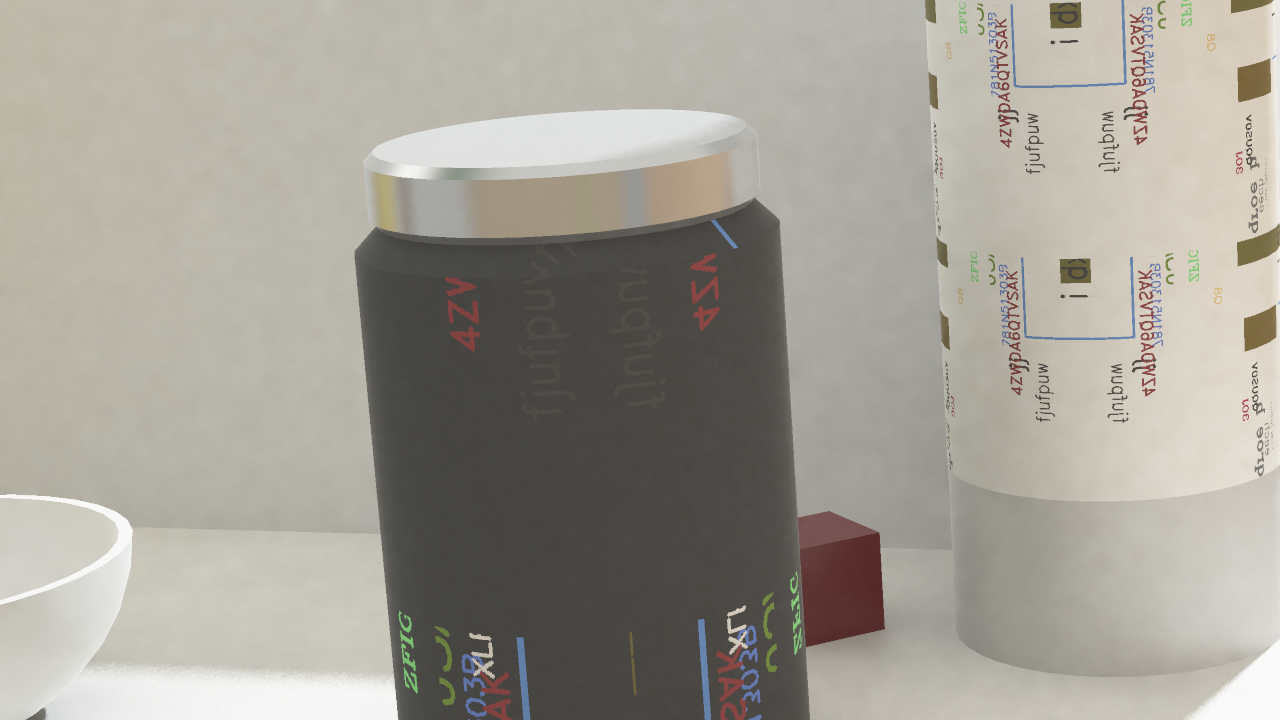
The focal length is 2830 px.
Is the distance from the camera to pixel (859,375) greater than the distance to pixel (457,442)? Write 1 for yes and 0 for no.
1
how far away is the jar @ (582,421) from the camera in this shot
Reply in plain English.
Around 53.2 cm.
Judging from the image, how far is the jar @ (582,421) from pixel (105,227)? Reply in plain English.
Roughly 29.0 cm.
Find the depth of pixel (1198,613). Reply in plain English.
Maybe 61.8 cm.
